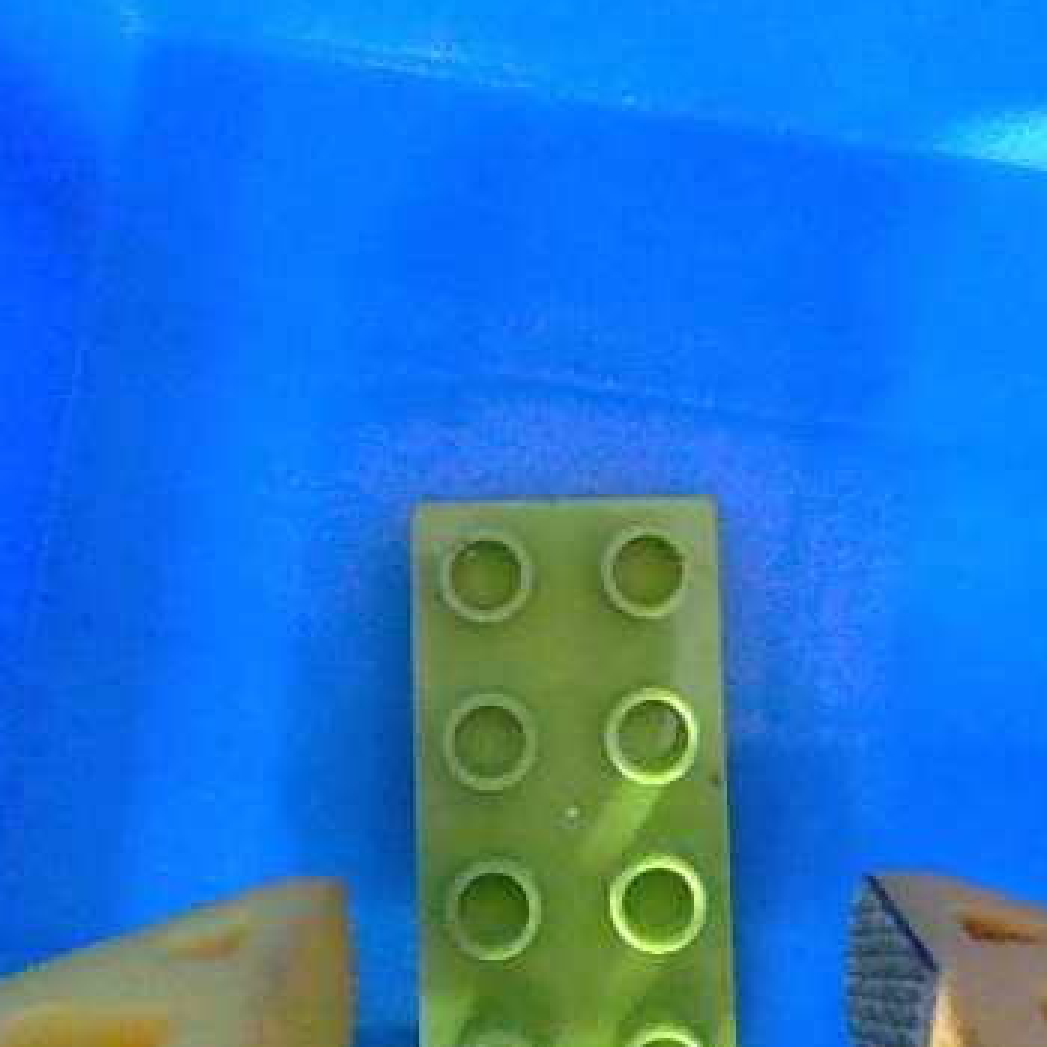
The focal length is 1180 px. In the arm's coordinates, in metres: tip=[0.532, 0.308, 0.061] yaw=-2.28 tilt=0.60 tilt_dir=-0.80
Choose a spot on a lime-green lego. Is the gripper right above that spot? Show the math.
Lime-green lego: pixel (569, 809)
Where the gripper would land: (589, 891)
Error right in the picture ≈ -0.002 m
Error up in the picture ≈ 0.007 m
Picture right, in the arm's axes = (cos(yaw), sin(yaw)) = (cos(-2.28), sin(-2.28)) = (-0.651, -0.759)
Picture up, in the arm's axes = (-sin(yaw), cos(yaw)) = (0.759, -0.651)
Move = error right × picture right + error up × picture up = -0.002 × (-0.651, -0.759) + 0.007 × (0.759, -0.651) = (0.007, -0.003) m
Target = tip + move = (0.532, 0.308) + (0.007, -0.003) = (0.539, 0.305) m
Length of the move = √(0.007² + (-0.003)²) = 0.008 m
Lined up (within 0.02 m)? 0.008 < 0.02, so yes
